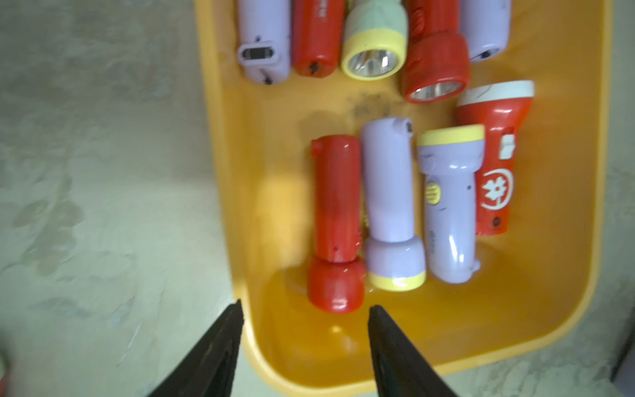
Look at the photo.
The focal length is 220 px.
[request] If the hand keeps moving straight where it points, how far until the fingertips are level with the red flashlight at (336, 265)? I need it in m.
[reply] 0.064 meters
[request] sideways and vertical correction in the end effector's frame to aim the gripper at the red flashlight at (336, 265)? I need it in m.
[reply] right 0.021 meters / down 0.033 meters
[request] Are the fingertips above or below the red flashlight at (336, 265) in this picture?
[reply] below
